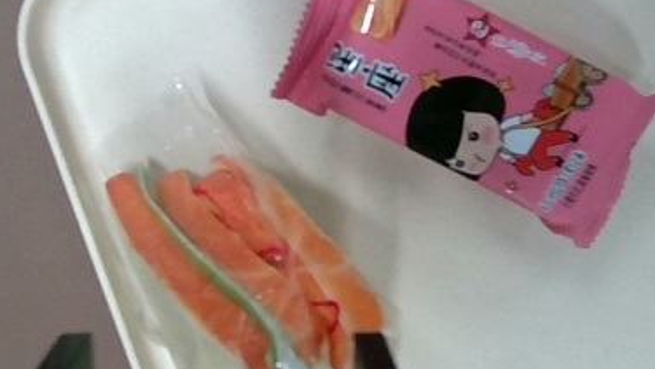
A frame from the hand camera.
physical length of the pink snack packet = 11.3 centimetres.
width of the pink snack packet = 4.7 centimetres.
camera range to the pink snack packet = 20.6 centimetres.
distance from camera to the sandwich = 23.1 centimetres.
